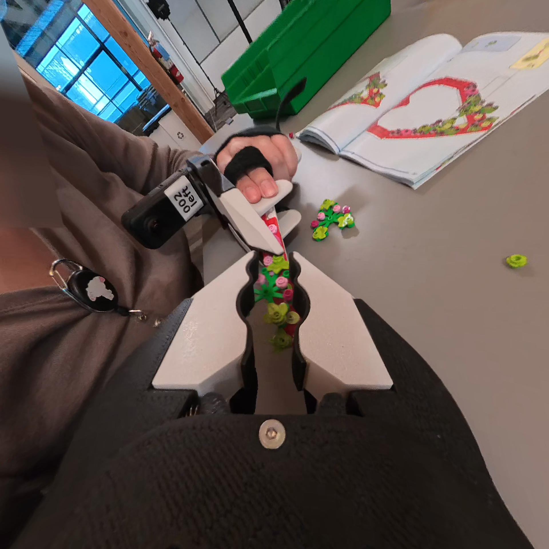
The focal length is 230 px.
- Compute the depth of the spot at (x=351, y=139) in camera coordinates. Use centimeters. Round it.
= 28
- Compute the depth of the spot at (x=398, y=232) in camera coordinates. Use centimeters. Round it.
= 18
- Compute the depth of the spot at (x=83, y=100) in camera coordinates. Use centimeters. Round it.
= 437
